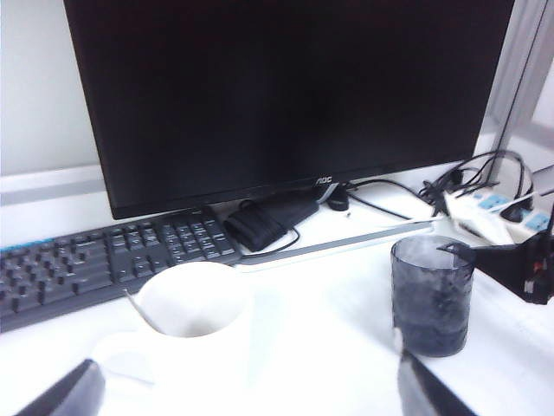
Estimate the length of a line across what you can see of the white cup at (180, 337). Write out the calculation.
Actual span ≈ 9.6 cm
Edge pixels: (118, 333), (249, 342)
Span in the image = √((249 - 118)² + (342 - 333)²) = 131 px
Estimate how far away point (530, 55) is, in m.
0.719
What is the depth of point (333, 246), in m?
0.554
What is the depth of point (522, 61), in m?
0.728
